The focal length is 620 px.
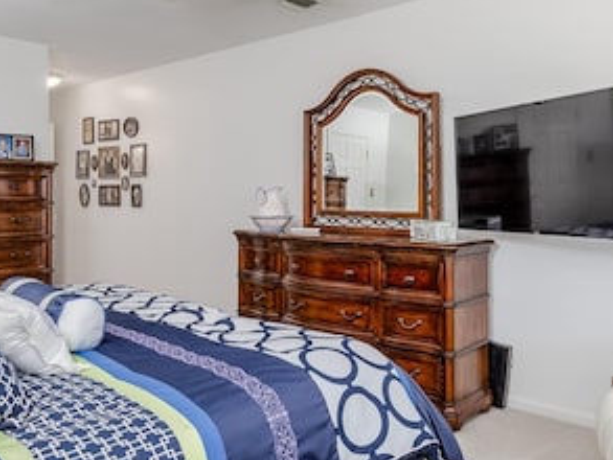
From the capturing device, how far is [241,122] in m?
4.94

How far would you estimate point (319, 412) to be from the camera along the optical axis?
1684 millimetres

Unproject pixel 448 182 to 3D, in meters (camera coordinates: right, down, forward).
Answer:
(0.86, -0.29, 3.70)

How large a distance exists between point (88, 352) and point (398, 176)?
2.37 meters

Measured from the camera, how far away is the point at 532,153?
3.00 meters

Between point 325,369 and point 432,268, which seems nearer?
point 325,369

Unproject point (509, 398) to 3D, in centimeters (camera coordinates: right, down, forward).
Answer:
(115, 94, 351)

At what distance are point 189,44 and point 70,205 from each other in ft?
8.74

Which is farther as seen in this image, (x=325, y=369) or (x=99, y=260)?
(x=99, y=260)

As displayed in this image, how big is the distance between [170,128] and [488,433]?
3731mm

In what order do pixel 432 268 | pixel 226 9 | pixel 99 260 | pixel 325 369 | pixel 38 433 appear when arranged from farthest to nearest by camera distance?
1. pixel 99 260
2. pixel 226 9
3. pixel 432 268
4. pixel 325 369
5. pixel 38 433

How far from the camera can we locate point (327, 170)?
429 centimetres

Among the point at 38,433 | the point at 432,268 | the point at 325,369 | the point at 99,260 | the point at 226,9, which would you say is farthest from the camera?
the point at 99,260

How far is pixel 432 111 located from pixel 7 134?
3213 millimetres

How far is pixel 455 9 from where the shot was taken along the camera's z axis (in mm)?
3582

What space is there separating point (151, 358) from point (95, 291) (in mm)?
1059

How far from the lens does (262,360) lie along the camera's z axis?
1.85 metres

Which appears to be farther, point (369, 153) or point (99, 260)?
point (99, 260)

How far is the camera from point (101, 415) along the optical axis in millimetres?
1474

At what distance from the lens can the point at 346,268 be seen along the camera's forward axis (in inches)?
144

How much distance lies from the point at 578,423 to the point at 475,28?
2241 millimetres

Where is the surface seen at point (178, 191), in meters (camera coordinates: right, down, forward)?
(-1.10, -0.35, 5.49)

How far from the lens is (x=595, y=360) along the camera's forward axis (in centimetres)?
318
